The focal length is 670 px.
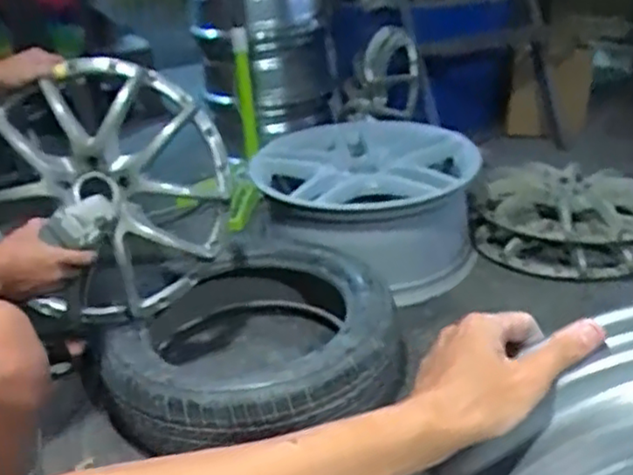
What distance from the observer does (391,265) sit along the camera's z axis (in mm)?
1465

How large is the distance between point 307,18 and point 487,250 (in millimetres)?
955

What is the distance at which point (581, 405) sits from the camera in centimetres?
42.5

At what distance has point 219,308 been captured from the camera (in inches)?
55.78

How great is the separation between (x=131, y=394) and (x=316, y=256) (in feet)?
1.641

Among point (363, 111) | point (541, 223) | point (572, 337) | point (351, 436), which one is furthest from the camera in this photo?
point (363, 111)

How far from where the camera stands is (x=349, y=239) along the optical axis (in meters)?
1.420

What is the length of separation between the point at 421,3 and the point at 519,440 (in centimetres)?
174.7

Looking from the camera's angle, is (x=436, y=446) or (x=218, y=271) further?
(x=218, y=271)

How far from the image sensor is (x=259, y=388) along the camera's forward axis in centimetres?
99.3

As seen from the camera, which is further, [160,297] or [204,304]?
[204,304]

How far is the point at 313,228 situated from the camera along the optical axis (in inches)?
55.55

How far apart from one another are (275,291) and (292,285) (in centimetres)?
3.8

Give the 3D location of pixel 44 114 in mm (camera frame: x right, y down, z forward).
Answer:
(-472, -213, 1157)

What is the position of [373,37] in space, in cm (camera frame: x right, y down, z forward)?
(17.0, -59.9, 202.2)

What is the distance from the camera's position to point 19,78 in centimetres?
112.2

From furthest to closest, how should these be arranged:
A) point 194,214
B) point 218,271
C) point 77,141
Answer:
point 194,214
point 218,271
point 77,141

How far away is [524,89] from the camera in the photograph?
2160 mm

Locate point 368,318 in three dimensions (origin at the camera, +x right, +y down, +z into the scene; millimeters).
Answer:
(82, 128, 1068)

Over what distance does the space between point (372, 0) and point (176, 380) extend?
1.417 m

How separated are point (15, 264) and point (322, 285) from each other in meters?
0.669

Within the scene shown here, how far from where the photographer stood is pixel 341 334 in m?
1.081
